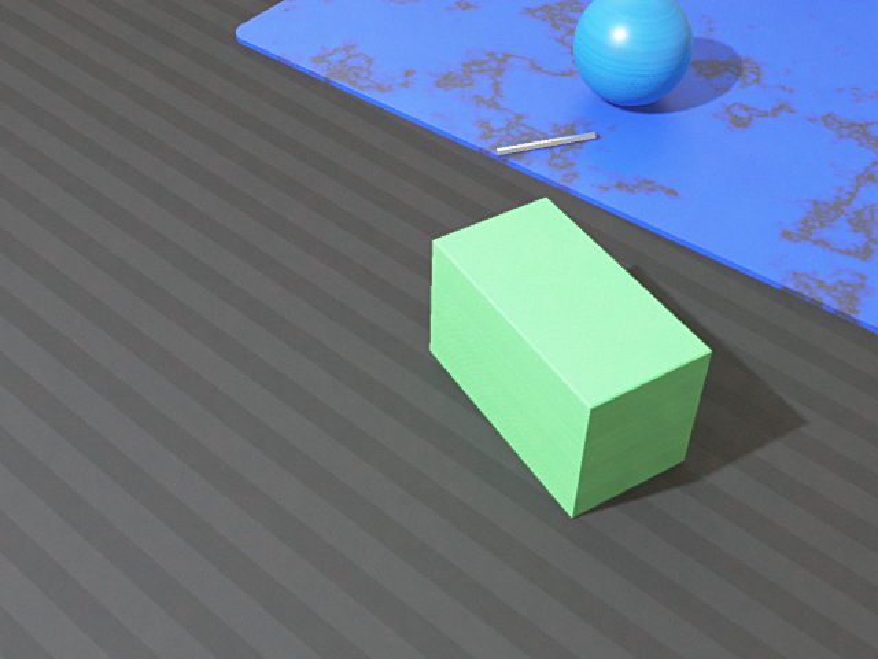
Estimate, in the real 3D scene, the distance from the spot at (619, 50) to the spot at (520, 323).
20.4 cm
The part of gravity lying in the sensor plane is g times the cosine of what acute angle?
44 deg
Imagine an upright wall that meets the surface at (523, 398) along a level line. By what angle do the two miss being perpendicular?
90 deg
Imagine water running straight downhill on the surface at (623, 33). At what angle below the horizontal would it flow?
50 deg
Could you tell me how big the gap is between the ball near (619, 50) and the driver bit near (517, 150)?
1.9 cm
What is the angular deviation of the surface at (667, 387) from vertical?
0 deg
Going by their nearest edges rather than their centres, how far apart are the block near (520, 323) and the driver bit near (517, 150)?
9.8 cm
